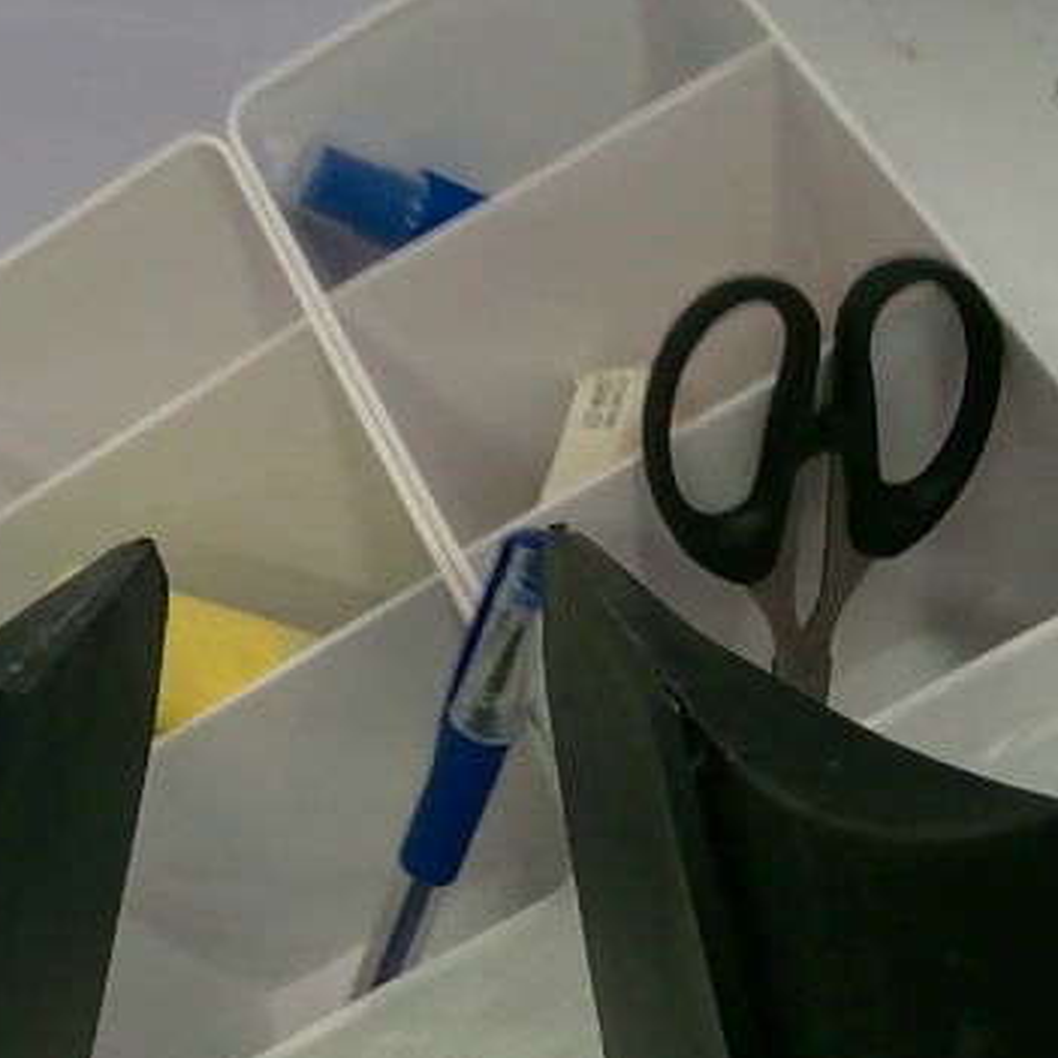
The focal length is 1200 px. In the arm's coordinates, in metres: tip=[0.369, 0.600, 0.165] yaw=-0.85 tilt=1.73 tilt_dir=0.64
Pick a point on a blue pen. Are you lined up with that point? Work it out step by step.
Blue pen: at (483, 721)
Going straight down, the gripper lands at: (496, 758)
Error right in the picture ≈ -0.001 m
Error up in the picture ≈ 0.005 m
Picture right, in the arm's axes = (cos(yaw), sin(yaw)) = (cos(-0.85), sin(-0.85)) = (0.660, -0.751)
Picture up, in the arm's axes = (-sin(yaw), cos(yaw)) = (0.751, 0.660)
Move = error right × picture right + error up × picture up = -0.001 × (0.660, -0.751) + 0.005 × (0.751, 0.660) = (0.003, 0.004) m
Goal = tip + move = (0.369, 0.600) + (0.003, 0.004) = (0.372, 0.604) m
Length of the move = √(0.003² + 0.004²) = 0.005 m
Lined up (within 0.02 m)? 0.005 < 0.02, so yes
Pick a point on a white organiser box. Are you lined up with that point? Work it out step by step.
White organiser box: at (330, 432)
Going straight down, the gripper lands at: (496, 758)
Error right in the picture ≈ -0.024 m
Error up in the picture ≈ 0.071 m
Picture right, in the arm's axes = (cos(yaw), sin(yaw)) = (cos(-0.85), sin(-0.85)) = (0.660, -0.751)
Picture up, in the arm's axes = (-sin(yaw), cos(yaw)) = (0.751, 0.660)
Move = error right × picture right + error up × picture up = -0.024 × (0.660, -0.751) + 0.071 × (0.751, 0.660) = (0.037, 0.065) m
Goal = tip + move = (0.369, 0.600) + (0.037, 0.065) = (0.406, 0.665) m
Length of the move = √(0.037² + 0.065²) = 0.075 m
Lined up (within 0.02 m)? 0.075 ≥ 0.02, so no
